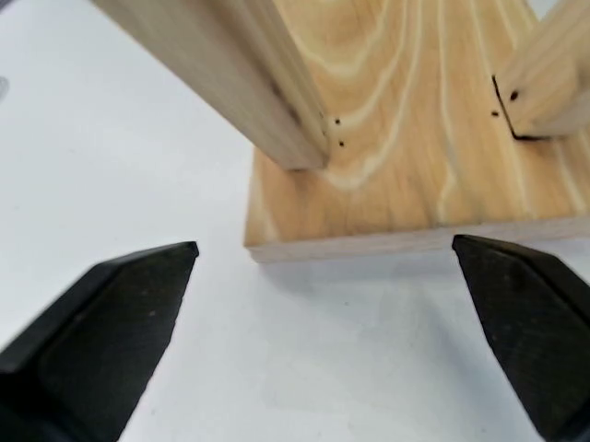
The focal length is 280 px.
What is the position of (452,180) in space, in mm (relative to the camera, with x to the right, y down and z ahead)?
(57, -22, 115)

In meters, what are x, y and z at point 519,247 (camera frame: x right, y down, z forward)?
(0.054, 0.003, 0.074)

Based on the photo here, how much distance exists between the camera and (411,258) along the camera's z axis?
4.82 inches

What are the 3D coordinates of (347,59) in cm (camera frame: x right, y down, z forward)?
(1.8, -9.4, 15.0)

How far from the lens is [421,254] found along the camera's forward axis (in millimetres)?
122

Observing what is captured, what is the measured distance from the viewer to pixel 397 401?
105 mm

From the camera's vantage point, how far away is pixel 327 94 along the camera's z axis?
14.3cm

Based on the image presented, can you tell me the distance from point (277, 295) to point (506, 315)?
0.085 m

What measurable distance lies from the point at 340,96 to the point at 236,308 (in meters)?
0.115

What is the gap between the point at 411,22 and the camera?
0.499ft

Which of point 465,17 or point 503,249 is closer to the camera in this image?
point 503,249

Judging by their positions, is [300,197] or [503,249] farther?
[300,197]

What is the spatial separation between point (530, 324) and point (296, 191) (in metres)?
0.092

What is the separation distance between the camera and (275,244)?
12.0 cm

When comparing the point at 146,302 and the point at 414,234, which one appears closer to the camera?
the point at 146,302

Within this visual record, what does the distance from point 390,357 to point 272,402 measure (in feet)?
0.164

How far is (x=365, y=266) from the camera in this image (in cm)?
12.4

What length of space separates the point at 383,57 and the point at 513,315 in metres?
0.137

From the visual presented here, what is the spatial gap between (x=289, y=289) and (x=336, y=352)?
0.033 metres

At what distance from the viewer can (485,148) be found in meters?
0.118

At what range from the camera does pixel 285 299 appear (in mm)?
125
